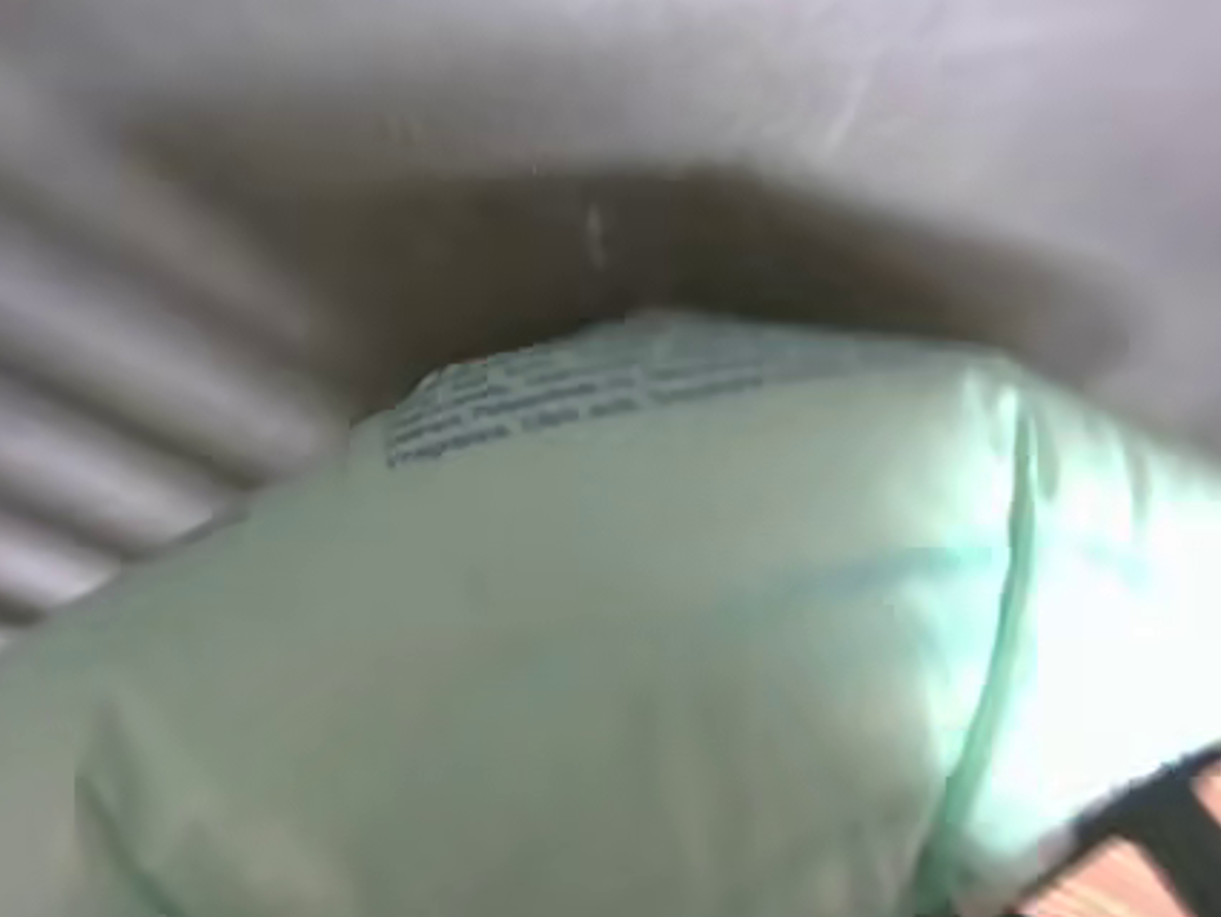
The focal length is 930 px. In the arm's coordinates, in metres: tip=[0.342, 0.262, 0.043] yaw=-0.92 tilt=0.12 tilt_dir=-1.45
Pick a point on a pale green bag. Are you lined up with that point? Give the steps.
Pale green bag: at (609, 654)
Going straight down, the gripper lands at: (543, 475)
Error right in the image ≈ 0.002 m
Error up in the image ≈ 0.022 m (measured in the arm's xy plane; from this camera angle, the point appears below the landing spot)
Image right, in the arm's axes = (cos(yaw), sin(yaw)) = (cos(-0.92), sin(-0.92)) = (0.606, -0.796)
Image up, in the arm's axes = (-sin(yaw), cos(yaw)) = (0.796, 0.606)
Move = error right * image right + error up * image up = 0.002 * (0.606, -0.796) + 0.022 * (0.796, 0.606) = (0.019, 0.012) m
Goal = tip + move = (0.342, 0.262) + (0.019, 0.012) = (0.361, 0.274) m
Distance to move = sqrt(0.019^2 + 0.012^2) = 0.022 m
Lined up (within 0.02 m)? 0.022 >= 0.02, so no
